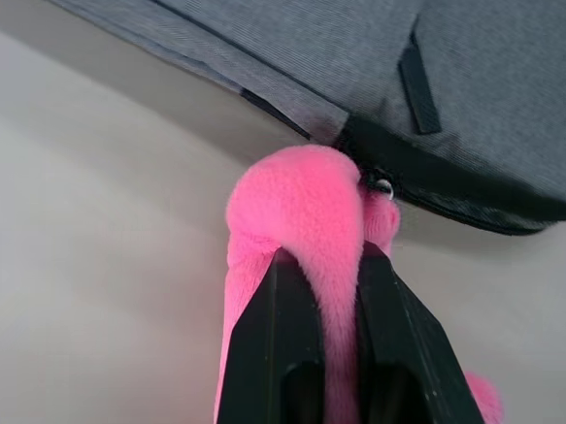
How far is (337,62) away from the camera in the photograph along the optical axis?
97 mm

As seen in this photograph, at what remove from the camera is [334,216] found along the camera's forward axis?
0.245ft

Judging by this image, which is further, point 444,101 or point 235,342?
point 444,101

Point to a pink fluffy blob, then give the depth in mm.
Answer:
(294, 205), 78 mm

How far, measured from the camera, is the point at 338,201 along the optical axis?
0.077 m

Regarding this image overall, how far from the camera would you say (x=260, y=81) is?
0.330 feet

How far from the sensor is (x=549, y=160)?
114mm

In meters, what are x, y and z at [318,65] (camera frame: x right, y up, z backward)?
(0.009, 0.037, -0.097)

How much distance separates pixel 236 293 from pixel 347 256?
1.33 inches

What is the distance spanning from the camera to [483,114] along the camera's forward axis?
11.0 cm

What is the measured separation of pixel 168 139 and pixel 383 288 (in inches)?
4.67

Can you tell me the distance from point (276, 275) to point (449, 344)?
0.104ft

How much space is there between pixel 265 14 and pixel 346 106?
3.1 cm

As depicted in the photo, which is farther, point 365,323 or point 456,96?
point 456,96

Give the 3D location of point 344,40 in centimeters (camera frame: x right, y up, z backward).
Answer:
(1.6, 4.4, -9.8)

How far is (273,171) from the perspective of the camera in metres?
0.085

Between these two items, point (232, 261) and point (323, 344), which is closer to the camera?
point (323, 344)

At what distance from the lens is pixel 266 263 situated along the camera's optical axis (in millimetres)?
86
